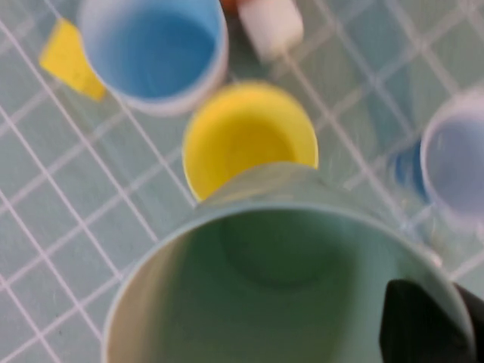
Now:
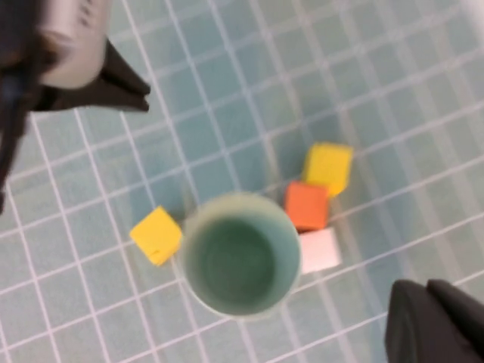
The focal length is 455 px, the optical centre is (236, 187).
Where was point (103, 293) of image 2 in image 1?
[48, 147]
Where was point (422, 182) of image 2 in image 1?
out of view
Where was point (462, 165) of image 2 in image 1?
out of view
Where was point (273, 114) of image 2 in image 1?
out of view
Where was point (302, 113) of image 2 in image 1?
out of view
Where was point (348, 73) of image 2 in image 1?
out of view
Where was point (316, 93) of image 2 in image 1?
out of view
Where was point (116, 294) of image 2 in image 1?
[63, 145]
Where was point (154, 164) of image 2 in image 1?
out of view
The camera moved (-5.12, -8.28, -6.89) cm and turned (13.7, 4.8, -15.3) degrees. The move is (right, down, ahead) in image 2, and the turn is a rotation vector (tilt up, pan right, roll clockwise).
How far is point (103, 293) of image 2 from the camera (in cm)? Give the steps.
In image 1: (48, 147)
Lens distortion: small
Corrected for the turn = (48, 147) rotated by (-13.7, -4.8, 15.3) degrees = (7, 200)
Parallax in x = 7 - 103 = -96 px
Pixels from centre = 7 - 236 = -229 px
Depth = (focal length * move right - pixels from centre * move ahead) / parallax = (455 * (-5.12) - (-229) * (-6.89)) / (-96) = (-2329.6 - 1577.81) / (-96) = -3907.41 / (-96) = 40.7 cm
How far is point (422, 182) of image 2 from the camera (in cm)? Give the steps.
In image 1: out of view, so can't triangulate
Depth by eye ≈ 44.2 cm
